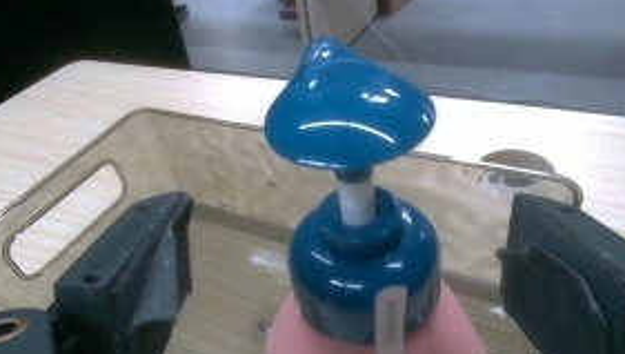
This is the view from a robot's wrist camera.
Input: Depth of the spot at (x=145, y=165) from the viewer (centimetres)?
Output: 32.6
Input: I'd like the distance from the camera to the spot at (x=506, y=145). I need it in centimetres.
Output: 35.4
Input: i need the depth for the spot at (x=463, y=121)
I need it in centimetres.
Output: 38.6
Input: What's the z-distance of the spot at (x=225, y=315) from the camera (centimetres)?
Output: 27.1
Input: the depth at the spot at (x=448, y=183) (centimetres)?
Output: 24.1
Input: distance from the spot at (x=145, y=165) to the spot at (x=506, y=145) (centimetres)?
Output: 25.6
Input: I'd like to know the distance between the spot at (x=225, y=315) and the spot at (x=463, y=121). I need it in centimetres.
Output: 23.8
